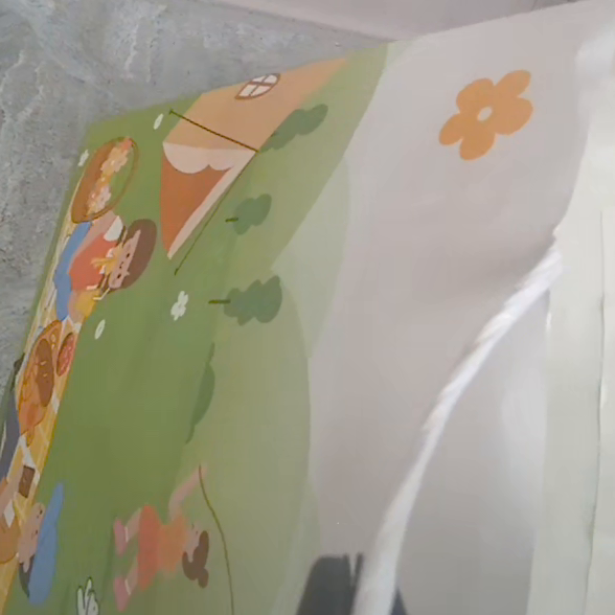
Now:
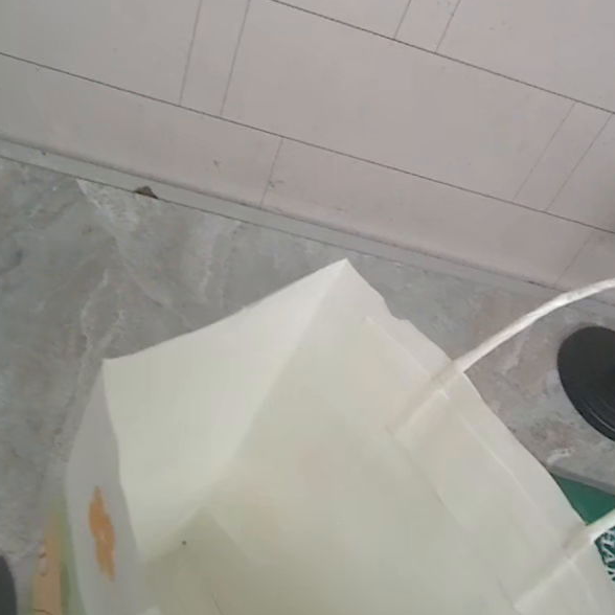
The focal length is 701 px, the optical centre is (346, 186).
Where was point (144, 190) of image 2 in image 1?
out of view
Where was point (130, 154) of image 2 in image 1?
out of view
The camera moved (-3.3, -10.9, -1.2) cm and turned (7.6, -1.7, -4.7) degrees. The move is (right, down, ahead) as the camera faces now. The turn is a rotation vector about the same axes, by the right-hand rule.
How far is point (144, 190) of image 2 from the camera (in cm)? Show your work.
Match in image 1: out of view, so can't triangulate
Estimated depth ≈ 64.3 cm
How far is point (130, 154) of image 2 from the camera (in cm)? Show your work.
Match in image 1: out of view, so can't triangulate
Estimated depth ≈ 66.0 cm
